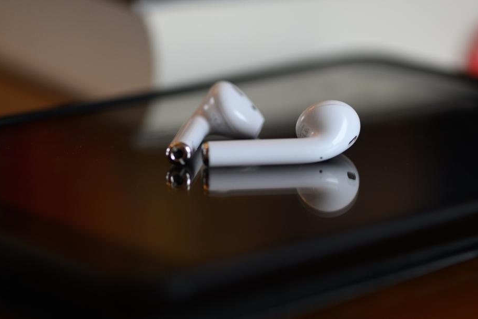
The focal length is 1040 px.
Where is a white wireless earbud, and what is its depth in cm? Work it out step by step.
Position in the image: (306, 148)
Edge pixels: (205, 163), (359, 122)
Apparent size = sqrt((359 - 205)^2 + (163 - 122)^2) = 159 px
Actual size ≈ 3.9 cm
Distance from the camera = focal length * actual size / apparent size = 1040 * 3.9 / 159 = 25.5 cm
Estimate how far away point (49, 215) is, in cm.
23.0
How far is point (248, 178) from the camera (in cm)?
25.0
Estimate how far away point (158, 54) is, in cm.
38.2
